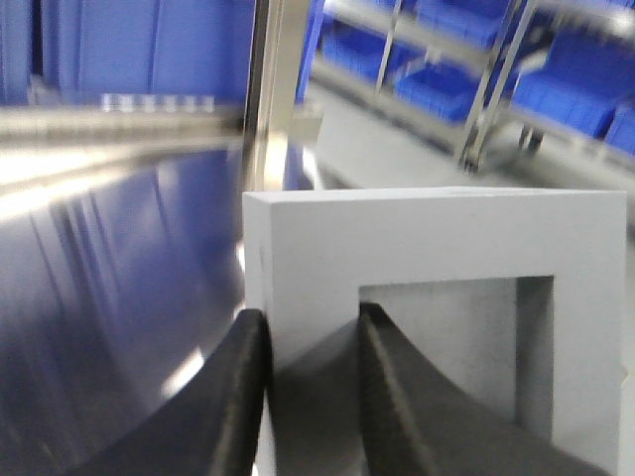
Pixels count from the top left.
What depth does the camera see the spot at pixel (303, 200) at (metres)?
It's roughly 0.102 m from the lens.

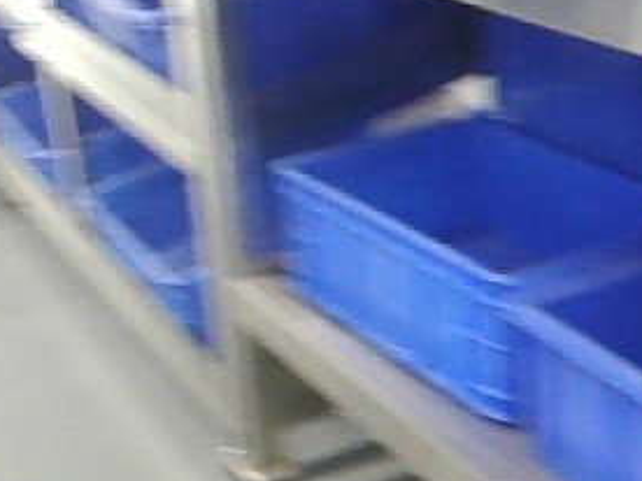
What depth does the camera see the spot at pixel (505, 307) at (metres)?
It's roughly 1.012 m from the lens.

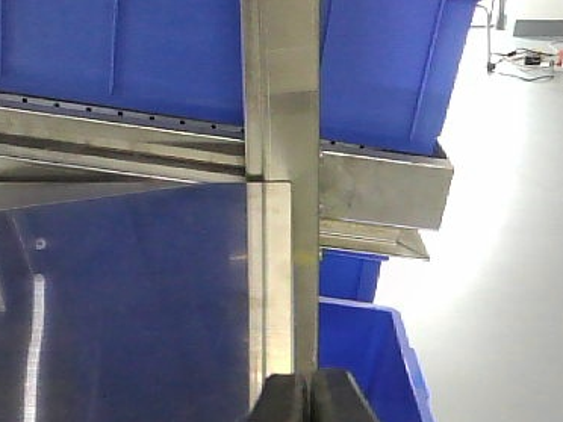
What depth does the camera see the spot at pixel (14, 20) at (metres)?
It's roughly 0.705 m from the lens.

